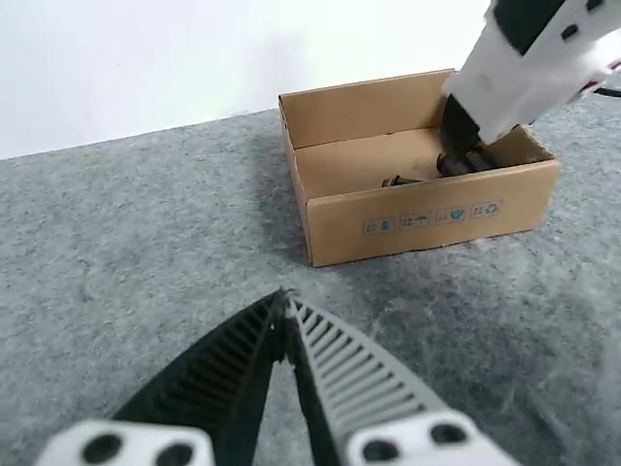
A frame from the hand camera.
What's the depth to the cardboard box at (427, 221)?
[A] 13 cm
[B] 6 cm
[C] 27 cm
[C]
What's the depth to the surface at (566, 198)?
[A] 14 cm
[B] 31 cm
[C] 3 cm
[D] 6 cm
[B]
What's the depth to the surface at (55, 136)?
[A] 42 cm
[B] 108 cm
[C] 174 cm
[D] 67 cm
[A]
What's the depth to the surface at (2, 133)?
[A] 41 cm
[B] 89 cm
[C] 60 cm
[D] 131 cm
[A]
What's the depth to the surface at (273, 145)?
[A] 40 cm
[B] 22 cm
[A]
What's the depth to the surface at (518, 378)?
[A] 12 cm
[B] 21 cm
[B]
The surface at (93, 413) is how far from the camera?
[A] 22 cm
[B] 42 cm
[A]
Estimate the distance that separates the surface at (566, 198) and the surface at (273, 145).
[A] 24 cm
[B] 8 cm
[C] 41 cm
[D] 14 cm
[A]
